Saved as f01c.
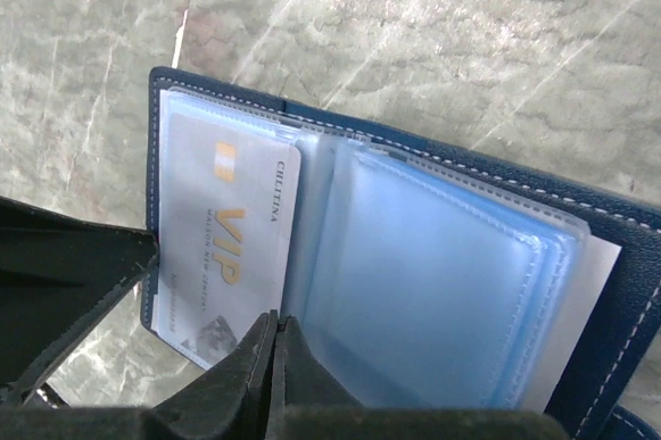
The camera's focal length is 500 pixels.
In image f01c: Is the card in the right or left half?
left
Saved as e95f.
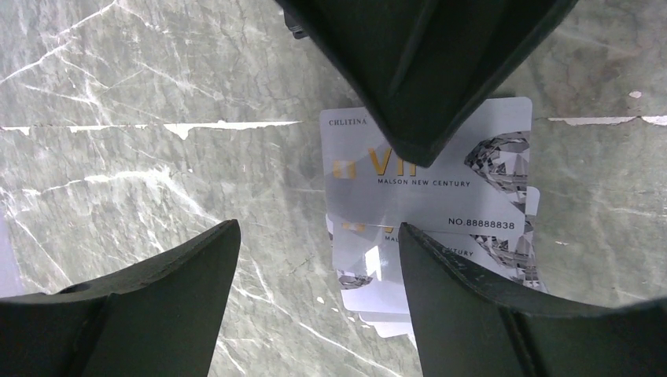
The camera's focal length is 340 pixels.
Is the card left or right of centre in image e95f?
right
